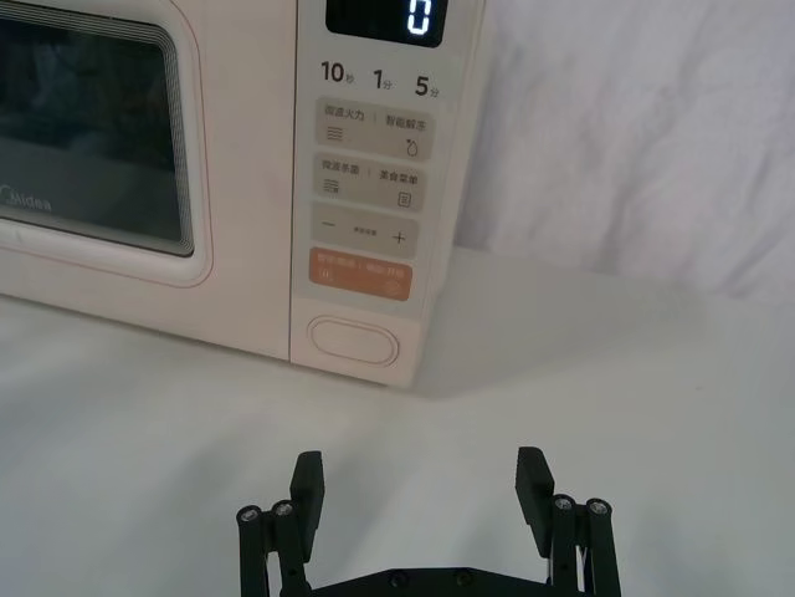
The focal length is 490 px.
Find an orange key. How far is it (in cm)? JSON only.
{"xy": [362, 273], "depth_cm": 27.3}
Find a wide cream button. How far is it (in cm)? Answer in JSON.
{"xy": [354, 342], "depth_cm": 29.8}
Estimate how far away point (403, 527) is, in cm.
24.3
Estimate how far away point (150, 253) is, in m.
0.302
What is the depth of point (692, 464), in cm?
30.7
